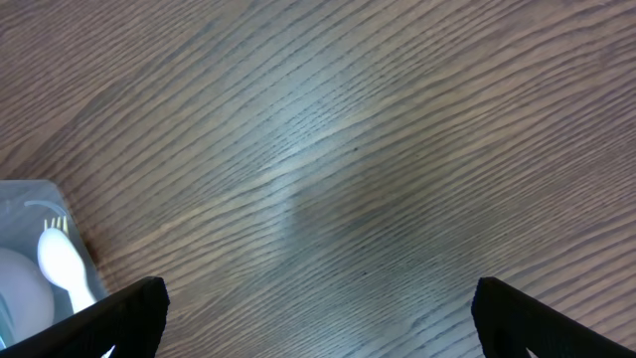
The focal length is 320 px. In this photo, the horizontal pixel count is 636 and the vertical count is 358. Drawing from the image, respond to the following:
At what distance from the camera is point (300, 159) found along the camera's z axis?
25.2 cm

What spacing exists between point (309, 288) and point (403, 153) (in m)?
0.131

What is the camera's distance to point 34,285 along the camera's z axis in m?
0.250

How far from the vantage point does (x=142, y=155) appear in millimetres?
260

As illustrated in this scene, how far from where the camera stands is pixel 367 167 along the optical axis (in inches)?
9.80

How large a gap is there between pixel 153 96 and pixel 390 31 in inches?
7.53

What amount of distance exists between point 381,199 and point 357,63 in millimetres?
105

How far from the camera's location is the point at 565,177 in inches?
9.41

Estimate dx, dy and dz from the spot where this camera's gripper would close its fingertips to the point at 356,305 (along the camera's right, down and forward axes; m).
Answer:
(0.033, 0.068, 0.163)

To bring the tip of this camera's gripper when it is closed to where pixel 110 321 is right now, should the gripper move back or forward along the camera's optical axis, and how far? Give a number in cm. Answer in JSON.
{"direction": "back", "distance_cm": 2.4}

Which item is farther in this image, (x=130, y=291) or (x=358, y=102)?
(x=358, y=102)

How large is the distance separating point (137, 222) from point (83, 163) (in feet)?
0.216

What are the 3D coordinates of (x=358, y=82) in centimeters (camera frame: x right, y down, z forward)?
(3.3, -7.3, 24.5)

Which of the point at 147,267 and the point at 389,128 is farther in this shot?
the point at 147,267

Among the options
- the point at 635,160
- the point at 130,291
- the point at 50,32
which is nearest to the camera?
the point at 130,291

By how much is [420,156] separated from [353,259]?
3.75 inches

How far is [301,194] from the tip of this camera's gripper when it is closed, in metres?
0.161

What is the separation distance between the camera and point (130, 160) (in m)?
0.261

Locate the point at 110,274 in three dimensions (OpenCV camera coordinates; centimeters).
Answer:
(-17.3, 8.2, 27.0)

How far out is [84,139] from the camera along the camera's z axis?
10.35 inches

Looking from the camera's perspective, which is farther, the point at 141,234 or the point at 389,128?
the point at 141,234

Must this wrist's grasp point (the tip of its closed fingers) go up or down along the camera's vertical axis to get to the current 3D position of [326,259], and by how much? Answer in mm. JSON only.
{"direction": "down", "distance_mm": 30}

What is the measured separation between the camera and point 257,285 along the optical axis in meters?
0.262

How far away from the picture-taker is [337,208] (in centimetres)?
25.3

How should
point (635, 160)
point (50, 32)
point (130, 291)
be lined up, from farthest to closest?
point (50, 32), point (635, 160), point (130, 291)

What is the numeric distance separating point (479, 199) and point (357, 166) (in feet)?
0.316

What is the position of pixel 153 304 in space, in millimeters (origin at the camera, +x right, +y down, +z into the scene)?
(-45, 35, 88)
